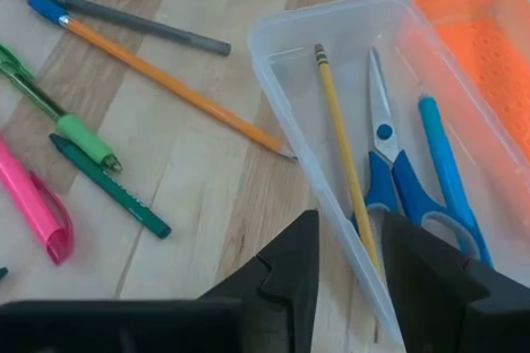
Operator: If a right-to-left scan line sweeps across the photo, does it pass the gripper before or after the blue pen located at <438, 160>?
1) after
2) before
Robot: 1
Operator: To tow the blue pen located at <438, 160> closer to the centre of the photo, which side of it should the rope be tied to, left or right?
1) right
2) left
Robot: 2
